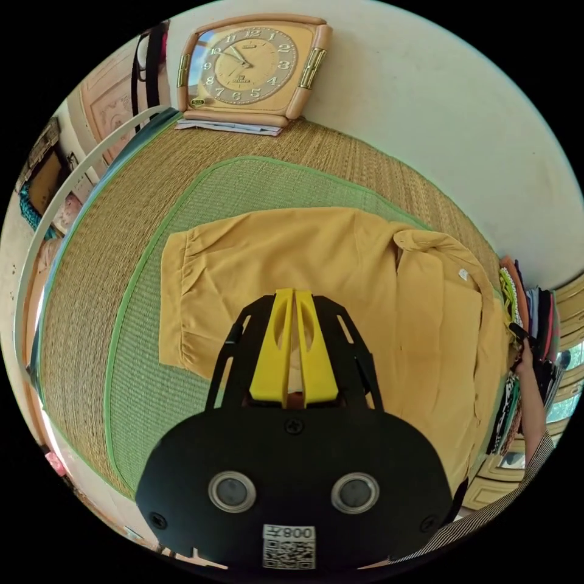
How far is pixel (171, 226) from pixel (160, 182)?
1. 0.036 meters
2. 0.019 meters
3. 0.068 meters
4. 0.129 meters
4. 0.129 meters
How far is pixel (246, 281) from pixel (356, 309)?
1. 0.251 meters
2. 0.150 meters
2. 0.150 meters
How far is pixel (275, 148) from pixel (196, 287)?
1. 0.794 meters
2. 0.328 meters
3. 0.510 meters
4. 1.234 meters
2. 0.328 meters
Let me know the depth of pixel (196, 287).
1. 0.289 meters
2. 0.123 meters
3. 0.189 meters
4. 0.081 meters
3. 0.189 meters
